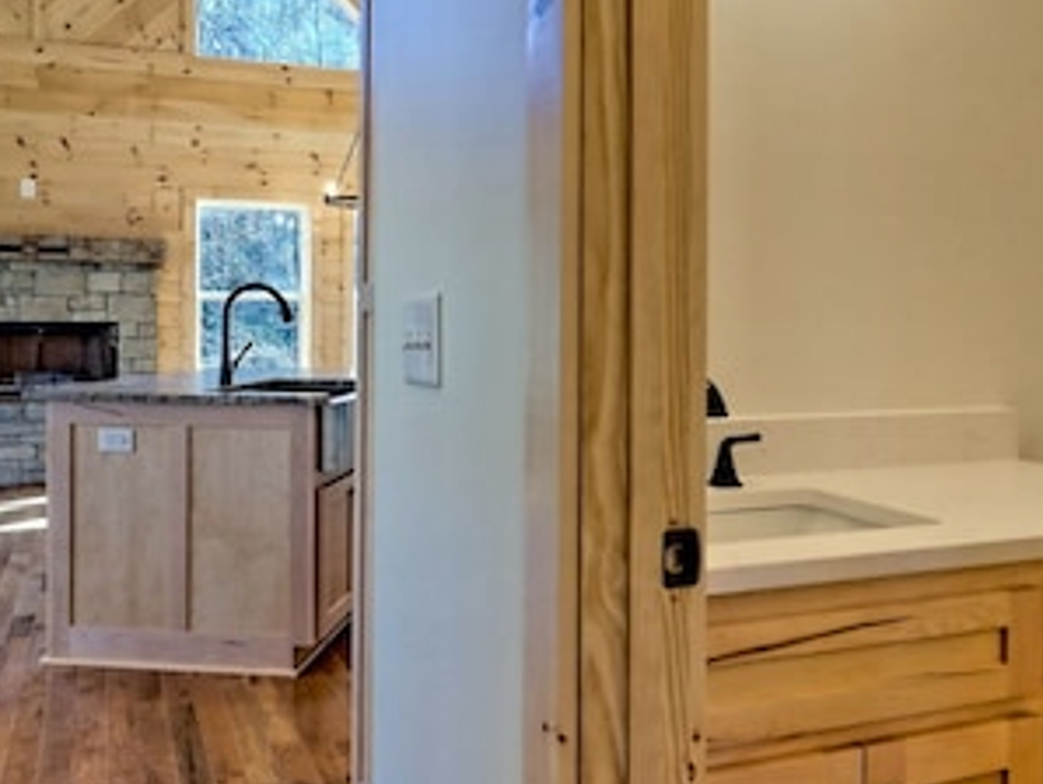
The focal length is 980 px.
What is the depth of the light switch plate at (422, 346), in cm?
132.8
